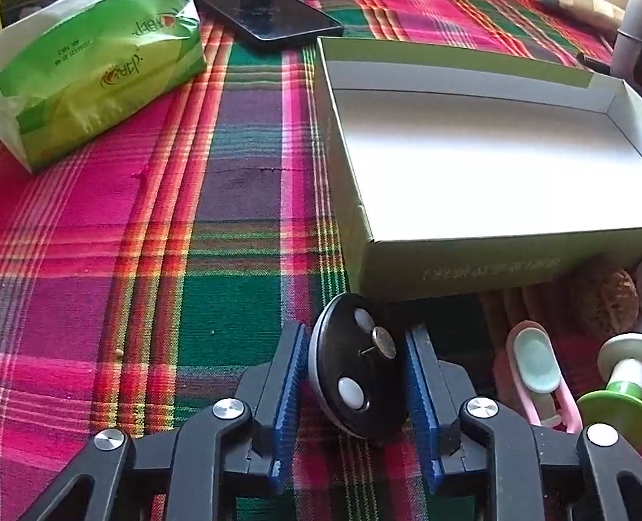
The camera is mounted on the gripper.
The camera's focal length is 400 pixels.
### Tell me the distance from the viewpoint to the round black disc at (357,377). Tell me briefly.
Somewhere near 10.9 cm.

### closer one? the spot at (48,363) / the spot at (594,211)
Answer in a sentence.
The spot at (48,363) is nearer the lens.

### What distance separates the spot at (31,344) from the spot at (594,211)? Tell me briefly.
Looks like 27.3 cm.

